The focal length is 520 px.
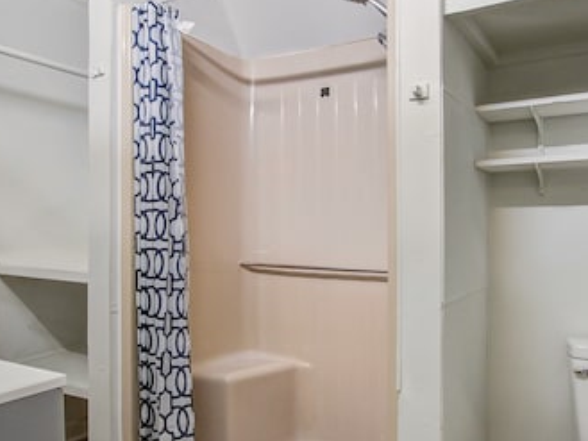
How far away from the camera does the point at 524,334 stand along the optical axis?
1923mm

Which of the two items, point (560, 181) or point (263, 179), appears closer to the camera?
point (560, 181)

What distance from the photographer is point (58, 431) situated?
4.07 feet

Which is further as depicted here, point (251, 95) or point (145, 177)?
point (251, 95)

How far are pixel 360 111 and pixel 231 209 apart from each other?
0.81m

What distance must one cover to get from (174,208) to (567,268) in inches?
59.1

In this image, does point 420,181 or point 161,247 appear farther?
point 161,247

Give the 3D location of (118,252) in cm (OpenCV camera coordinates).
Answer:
(-72, 13, 215)

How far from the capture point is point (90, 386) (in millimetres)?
2194

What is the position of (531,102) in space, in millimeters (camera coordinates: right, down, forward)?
(757, -375, 1668)

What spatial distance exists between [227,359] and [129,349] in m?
0.58

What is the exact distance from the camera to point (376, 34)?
93.9 inches

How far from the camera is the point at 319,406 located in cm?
251

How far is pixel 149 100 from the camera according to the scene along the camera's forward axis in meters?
2.09

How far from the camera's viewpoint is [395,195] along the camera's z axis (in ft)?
5.10

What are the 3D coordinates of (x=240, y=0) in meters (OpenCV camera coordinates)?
(-0.28, -1.12, 2.68)

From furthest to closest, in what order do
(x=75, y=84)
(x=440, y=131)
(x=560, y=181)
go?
(x=75, y=84), (x=560, y=181), (x=440, y=131)

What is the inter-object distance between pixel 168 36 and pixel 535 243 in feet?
5.36

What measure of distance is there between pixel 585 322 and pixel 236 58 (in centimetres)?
199

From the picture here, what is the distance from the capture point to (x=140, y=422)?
2122 mm

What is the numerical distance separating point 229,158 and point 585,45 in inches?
63.6

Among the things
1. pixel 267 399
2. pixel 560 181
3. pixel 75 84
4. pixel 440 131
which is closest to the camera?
pixel 440 131

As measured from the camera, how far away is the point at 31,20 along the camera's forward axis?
2.73 m
